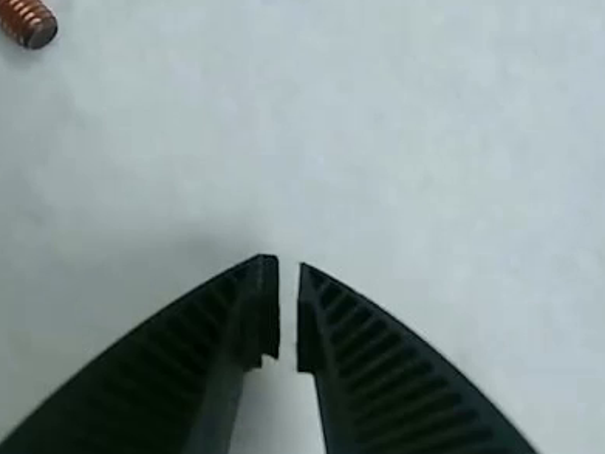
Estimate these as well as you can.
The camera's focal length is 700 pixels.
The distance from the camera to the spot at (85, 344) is 0.14m.
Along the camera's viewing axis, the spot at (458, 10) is 0.14m out.
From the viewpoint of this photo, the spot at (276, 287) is 0.13m away.
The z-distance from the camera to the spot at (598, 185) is 0.14m.
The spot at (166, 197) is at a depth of 0.14m.
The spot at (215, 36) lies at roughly 0.15m from the camera.
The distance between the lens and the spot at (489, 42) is 0.14m.
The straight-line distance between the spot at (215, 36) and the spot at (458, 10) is 0.05m.
